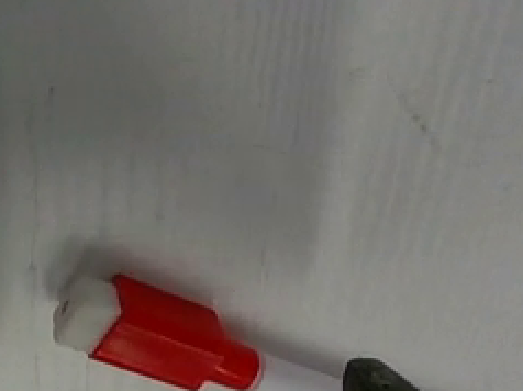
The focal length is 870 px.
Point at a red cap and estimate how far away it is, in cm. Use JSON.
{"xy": [168, 339], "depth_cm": 15.7}
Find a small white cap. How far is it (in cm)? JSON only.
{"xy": [91, 306], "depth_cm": 15.2}
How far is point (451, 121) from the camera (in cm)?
15.4
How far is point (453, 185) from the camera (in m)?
0.163
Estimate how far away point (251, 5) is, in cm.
13.3
